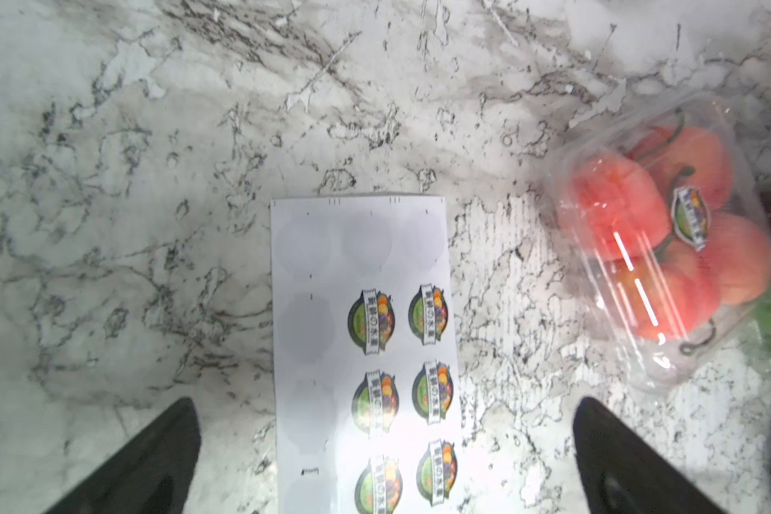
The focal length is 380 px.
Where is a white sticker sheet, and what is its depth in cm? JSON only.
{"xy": [363, 355], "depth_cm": 14.5}
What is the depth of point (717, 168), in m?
0.156
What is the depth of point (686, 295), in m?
0.144
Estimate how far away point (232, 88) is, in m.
0.141
